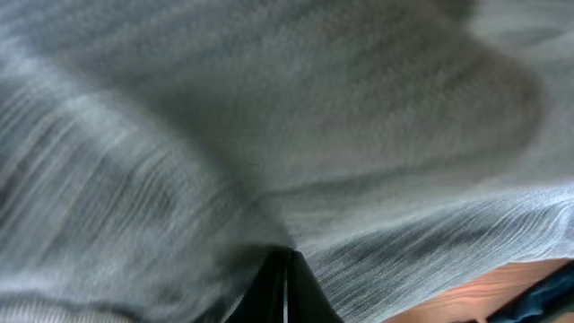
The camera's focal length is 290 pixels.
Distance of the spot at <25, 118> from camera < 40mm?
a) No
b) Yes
a
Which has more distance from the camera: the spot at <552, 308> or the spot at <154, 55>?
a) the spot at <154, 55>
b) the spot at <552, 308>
b
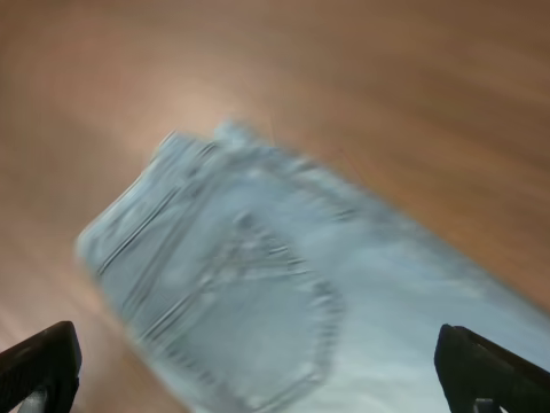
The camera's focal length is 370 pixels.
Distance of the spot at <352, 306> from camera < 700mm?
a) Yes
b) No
a
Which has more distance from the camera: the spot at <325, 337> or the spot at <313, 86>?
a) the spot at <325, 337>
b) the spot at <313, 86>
b
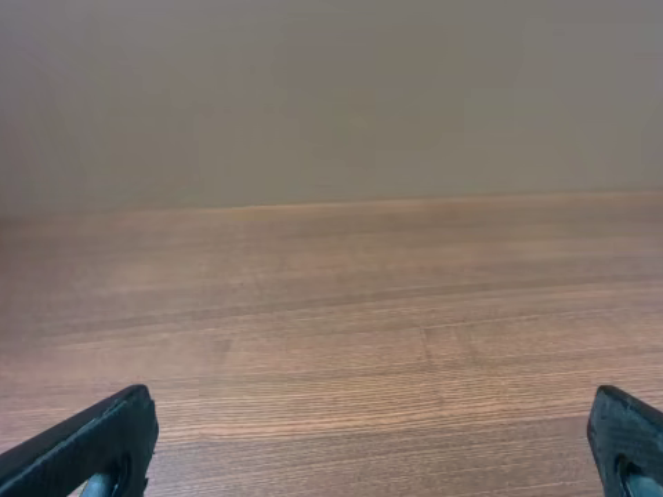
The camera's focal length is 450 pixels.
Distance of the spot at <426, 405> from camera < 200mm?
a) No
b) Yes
a
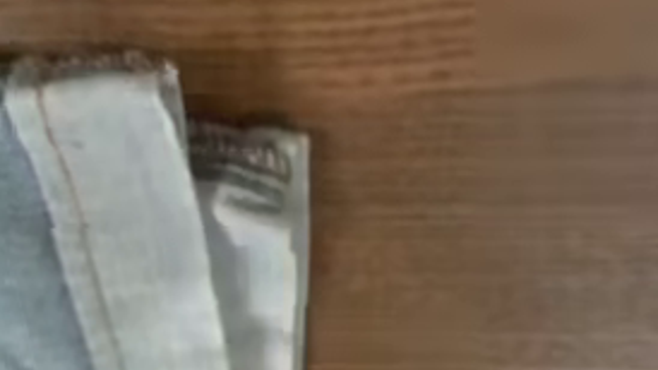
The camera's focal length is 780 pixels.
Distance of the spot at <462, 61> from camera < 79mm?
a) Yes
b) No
b
